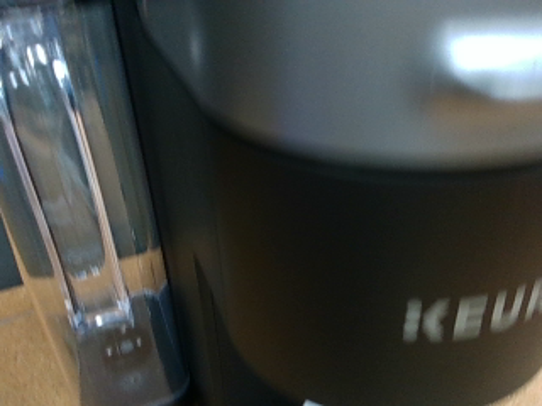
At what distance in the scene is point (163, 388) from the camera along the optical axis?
0.347 metres

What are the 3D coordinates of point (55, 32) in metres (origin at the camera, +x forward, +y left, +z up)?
(0.202, 0.087, 0.065)

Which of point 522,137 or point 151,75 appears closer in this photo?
point 522,137

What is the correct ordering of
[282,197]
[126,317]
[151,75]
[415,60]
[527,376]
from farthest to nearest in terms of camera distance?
[126,317]
[151,75]
[527,376]
[282,197]
[415,60]

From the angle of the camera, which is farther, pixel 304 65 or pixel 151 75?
pixel 151 75

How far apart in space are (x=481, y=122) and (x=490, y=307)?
1.95 inches

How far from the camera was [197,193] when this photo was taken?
0.167 meters

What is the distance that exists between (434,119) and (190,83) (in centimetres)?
6.4

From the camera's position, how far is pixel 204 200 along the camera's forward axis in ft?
0.518

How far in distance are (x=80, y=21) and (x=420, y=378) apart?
7.47 inches

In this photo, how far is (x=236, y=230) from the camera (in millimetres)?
137

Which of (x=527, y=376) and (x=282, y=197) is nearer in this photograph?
(x=282, y=197)

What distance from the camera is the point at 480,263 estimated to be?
114mm

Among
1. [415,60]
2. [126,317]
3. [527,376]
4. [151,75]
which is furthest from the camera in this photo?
[126,317]

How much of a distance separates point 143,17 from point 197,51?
7.9 cm

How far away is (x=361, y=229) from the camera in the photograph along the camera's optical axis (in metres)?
0.111

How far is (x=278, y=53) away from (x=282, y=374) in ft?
0.314

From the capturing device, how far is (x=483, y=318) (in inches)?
4.90

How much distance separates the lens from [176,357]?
350 millimetres

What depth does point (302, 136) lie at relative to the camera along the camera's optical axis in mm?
105

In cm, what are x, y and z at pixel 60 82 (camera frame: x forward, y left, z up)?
(19.4, 8.1, 4.5)

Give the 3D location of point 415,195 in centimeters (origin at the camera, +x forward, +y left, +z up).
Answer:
(10.4, -2.7, 0.1)

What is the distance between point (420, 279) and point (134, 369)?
0.274m
